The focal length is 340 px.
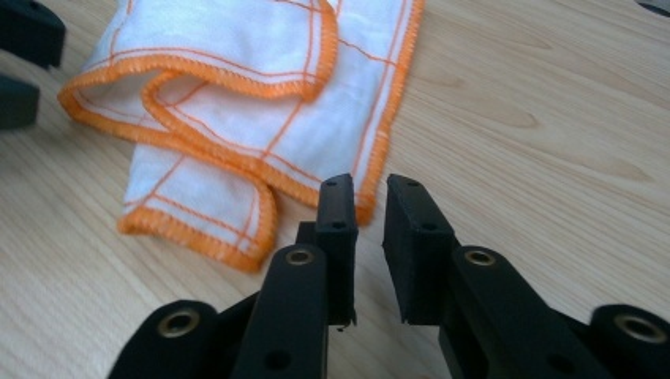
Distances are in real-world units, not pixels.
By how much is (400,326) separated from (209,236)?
0.074 metres

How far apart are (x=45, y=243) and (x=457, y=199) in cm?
16.4

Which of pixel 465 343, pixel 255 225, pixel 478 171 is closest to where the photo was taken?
pixel 465 343

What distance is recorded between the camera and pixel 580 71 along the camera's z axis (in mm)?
188

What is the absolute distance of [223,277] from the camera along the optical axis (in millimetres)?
126

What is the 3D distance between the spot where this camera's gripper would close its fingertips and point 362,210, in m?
0.025

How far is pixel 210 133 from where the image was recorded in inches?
5.33

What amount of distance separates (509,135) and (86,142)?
0.651ft

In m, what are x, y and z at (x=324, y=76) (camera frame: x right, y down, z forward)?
(-0.004, -0.049, 0.148)

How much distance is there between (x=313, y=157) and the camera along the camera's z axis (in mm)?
142

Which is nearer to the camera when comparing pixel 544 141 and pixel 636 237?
pixel 636 237

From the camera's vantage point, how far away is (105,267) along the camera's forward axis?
0.127 m

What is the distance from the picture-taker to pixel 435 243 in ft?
0.245

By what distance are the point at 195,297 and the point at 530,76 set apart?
0.642 ft

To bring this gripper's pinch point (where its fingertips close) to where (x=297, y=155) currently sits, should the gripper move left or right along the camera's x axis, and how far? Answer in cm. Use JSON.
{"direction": "left", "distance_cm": 2.4}

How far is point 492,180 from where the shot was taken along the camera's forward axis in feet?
0.489

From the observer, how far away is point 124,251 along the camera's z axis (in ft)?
0.427

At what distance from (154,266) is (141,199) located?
0.085 ft

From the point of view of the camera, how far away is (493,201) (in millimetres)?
144

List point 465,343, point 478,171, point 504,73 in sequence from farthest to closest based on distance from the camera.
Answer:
point 504,73 → point 478,171 → point 465,343

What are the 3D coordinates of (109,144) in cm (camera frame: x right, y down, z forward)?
(-10.3, -2.1, 15.7)

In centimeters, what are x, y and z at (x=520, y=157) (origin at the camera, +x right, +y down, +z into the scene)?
(8.5, -1.5, 15.6)

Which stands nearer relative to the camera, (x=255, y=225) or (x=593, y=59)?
(x=255, y=225)

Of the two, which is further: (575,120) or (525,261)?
(575,120)

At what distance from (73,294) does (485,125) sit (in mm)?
185

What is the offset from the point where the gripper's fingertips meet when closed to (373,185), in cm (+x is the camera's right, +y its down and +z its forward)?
(0.8, -0.8, 3.2)

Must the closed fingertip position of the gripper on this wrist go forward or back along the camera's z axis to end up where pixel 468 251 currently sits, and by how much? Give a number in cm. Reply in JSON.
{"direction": "back", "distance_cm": 3.9}
